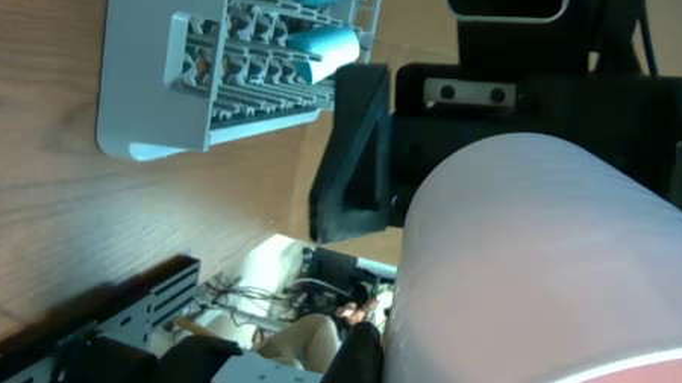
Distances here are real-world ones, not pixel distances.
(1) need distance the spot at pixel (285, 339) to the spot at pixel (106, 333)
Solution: approx 164.0 cm
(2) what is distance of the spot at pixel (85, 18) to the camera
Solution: About 39.8 cm from the camera.
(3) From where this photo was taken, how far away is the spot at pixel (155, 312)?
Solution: 57.4 cm.
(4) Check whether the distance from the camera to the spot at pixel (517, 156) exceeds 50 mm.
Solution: yes
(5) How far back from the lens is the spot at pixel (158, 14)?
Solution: Estimated at 40.2 cm.
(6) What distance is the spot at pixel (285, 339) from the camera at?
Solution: That's 206.2 cm.
